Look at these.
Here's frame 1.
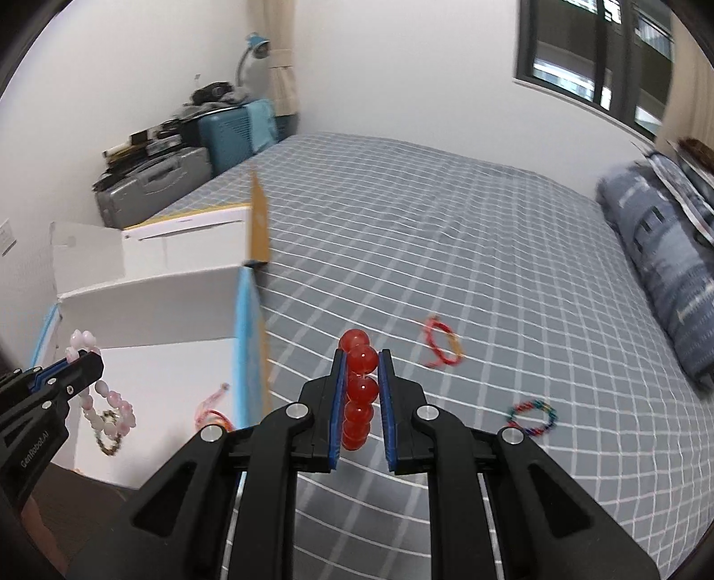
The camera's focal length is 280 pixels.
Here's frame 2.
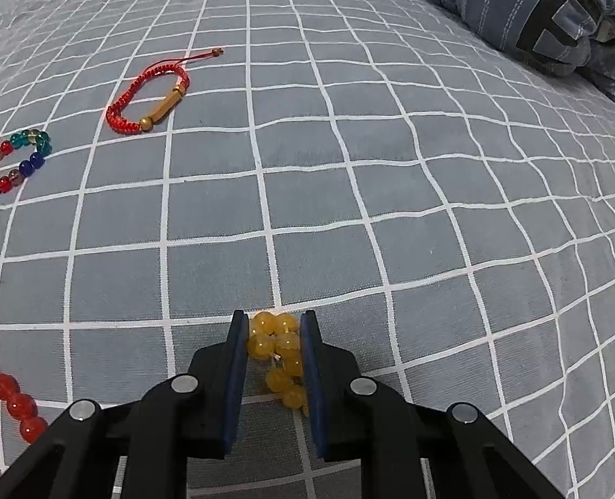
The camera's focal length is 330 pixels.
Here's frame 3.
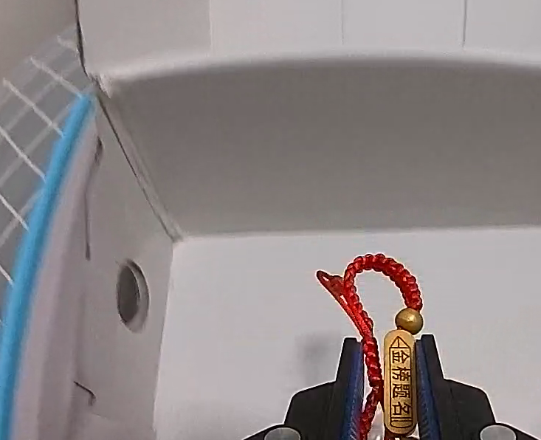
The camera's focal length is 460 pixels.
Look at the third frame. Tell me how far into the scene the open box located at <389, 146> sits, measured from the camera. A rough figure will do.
Looks like 202 mm.

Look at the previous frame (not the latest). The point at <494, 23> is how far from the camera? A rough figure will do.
Close to 300 mm.

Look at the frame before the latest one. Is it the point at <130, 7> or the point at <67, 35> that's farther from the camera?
The point at <130, 7> sits farther back.

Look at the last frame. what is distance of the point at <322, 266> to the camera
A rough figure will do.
Roughly 250 mm from the viewpoint.

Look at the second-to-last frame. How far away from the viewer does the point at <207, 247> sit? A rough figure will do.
Roughly 148 mm.

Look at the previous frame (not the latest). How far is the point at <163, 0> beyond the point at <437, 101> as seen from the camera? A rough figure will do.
Approximately 84 mm.

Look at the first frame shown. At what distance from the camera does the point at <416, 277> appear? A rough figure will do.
I'd estimate 485 mm.

